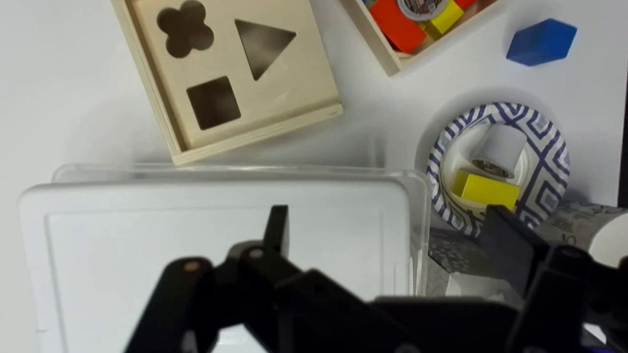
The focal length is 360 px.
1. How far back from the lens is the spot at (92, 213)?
Depth: 29.6 cm.
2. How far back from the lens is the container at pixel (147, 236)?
Depth: 30.2 cm.
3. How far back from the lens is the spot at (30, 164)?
Depth: 36.1 cm.
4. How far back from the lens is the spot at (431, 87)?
Depth: 37.7 cm.
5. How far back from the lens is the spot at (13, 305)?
Depth: 37.9 cm.
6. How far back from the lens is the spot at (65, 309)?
Depth: 30.8 cm.
